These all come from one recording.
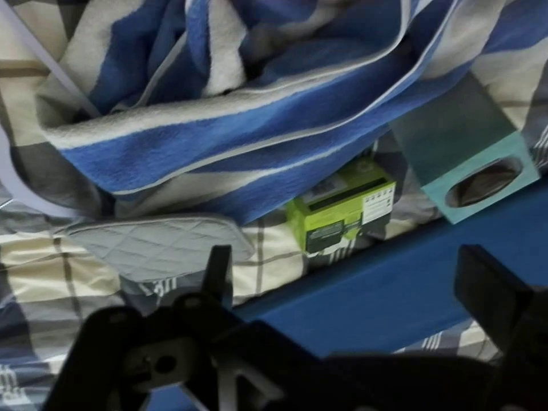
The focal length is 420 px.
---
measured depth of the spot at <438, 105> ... 50.8 cm
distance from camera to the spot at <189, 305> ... 11.3 cm
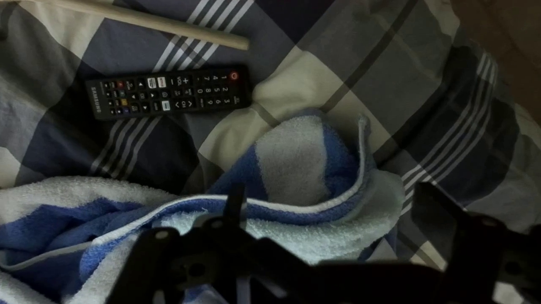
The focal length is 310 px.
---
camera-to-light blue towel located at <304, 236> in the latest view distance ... 24.5 cm
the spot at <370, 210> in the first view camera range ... 59.2 cm
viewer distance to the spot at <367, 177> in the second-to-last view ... 57.6 cm
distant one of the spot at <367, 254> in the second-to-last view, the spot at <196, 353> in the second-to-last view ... The spot at <367, 254> in the second-to-last view
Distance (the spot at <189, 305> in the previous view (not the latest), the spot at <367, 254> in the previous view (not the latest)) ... 65.6 cm
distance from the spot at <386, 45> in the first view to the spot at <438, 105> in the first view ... 15.9 cm
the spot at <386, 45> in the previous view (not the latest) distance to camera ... 38.3 cm
